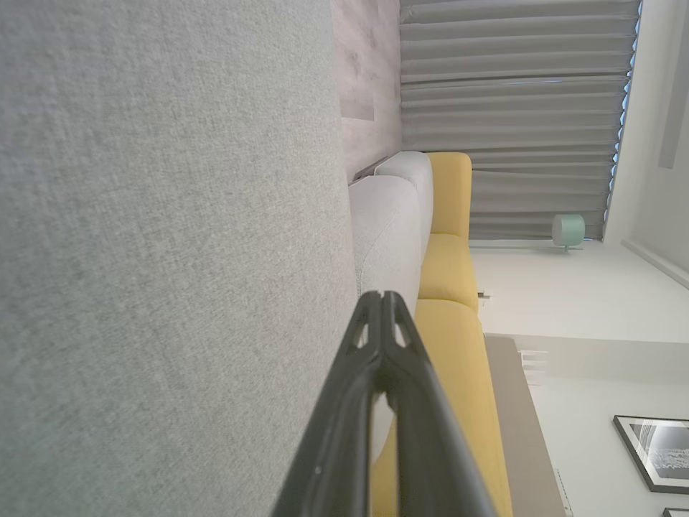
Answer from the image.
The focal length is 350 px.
> Tell me how far into the scene the point at <580, 468> sits, measured from the camera. Answer in feet.
The point at <580, 468> sits 4.4 feet from the camera.
> Distance of the point at <446, 270> from the lens? Answer in feet.
The point at <446, 270> lies at roughly 6.7 feet from the camera.
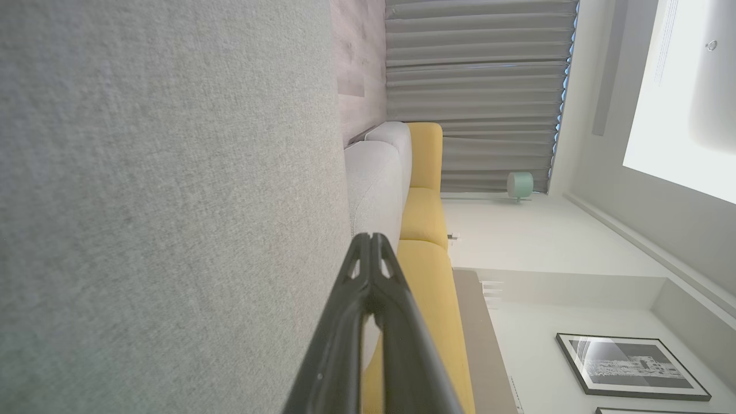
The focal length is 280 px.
> Tell me how far into the scene the point at <537, 144> sits, measured from the camera. Answer in feet.
The point at <537, 144> sits 10.9 feet from the camera.
> Distance of the point at <526, 219> from the lens? Answer in feet.
The point at <526, 219> lies at roughly 9.1 feet from the camera.
